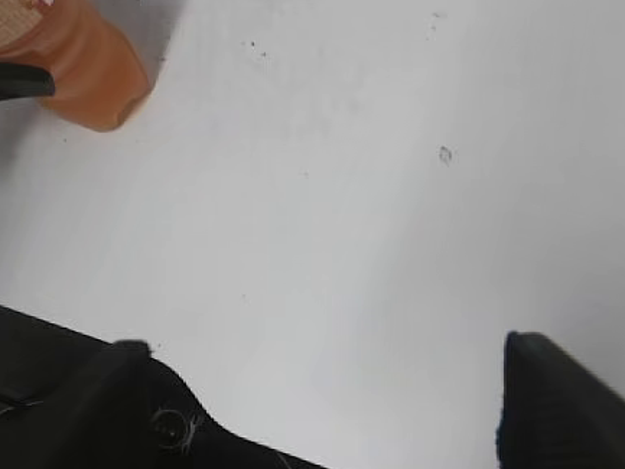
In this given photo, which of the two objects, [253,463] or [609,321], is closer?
[609,321]

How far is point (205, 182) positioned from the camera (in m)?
0.415

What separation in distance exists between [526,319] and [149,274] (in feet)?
0.697

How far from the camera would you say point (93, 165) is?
0.426 meters

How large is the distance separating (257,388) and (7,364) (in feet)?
2.918

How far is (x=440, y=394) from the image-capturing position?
0.378 metres

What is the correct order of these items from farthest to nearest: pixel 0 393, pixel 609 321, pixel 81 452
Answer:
pixel 0 393, pixel 609 321, pixel 81 452

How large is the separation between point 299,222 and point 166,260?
8.0 centimetres

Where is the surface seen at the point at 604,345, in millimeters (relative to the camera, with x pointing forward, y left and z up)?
(371, -154, -59)

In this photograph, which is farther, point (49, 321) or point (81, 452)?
point (49, 321)

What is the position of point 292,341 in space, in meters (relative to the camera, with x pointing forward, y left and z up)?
(0.394, 0.011, -0.060)

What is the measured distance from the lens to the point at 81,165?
0.427 meters

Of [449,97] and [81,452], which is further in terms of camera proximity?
[449,97]

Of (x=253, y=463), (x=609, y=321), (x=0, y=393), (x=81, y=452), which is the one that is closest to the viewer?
(x=81, y=452)

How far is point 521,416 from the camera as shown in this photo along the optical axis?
0.352ft

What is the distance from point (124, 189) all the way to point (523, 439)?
349mm

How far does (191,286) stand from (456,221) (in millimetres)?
155

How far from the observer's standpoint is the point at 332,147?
409 millimetres

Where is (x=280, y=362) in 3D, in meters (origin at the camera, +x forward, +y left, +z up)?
(0.392, 0.018, -0.071)

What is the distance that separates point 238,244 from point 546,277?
0.172 m

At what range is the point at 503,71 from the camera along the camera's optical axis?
1.327 feet

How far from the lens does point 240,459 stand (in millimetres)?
906

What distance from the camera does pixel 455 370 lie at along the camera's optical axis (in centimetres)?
37.9
